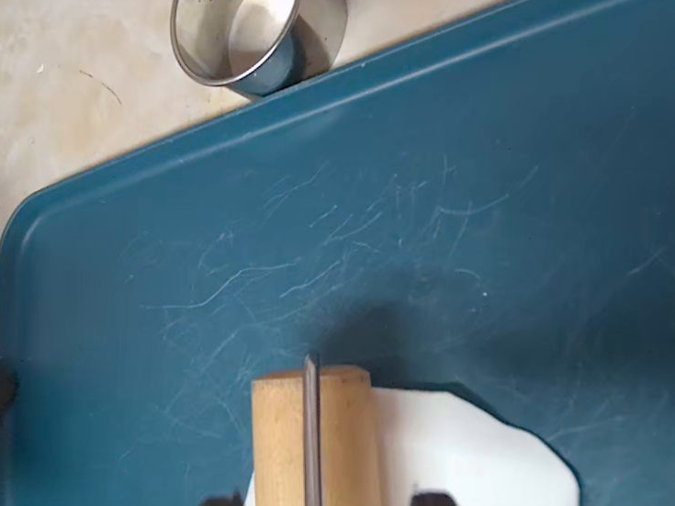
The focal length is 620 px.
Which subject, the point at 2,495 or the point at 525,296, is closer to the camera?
the point at 525,296

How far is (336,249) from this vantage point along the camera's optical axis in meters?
0.23

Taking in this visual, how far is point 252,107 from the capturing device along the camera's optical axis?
0.809 feet

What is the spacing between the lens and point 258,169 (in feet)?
0.82

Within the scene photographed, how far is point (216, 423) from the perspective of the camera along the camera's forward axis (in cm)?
24.9

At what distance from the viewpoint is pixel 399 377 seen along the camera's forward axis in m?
0.21

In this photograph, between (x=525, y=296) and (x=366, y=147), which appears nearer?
(x=525, y=296)

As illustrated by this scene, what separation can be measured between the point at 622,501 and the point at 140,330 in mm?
195

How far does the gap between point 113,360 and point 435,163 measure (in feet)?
0.56

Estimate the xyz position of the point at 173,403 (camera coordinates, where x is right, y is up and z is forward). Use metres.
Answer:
(-0.069, -0.057, 0.261)

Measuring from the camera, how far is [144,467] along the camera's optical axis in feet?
0.87

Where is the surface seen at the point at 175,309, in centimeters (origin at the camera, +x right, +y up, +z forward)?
(-7.0, -2.2, 26.6)

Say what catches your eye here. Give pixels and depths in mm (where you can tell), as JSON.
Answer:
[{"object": "dough", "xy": [491, 491], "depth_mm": 194}, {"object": "wooden roller", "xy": [292, 445]}]

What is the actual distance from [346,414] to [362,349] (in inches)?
1.23

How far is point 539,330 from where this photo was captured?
0.628 ft

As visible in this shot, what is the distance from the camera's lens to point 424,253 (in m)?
0.21

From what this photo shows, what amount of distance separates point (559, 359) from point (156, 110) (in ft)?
0.68

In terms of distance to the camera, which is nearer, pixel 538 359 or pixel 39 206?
pixel 538 359
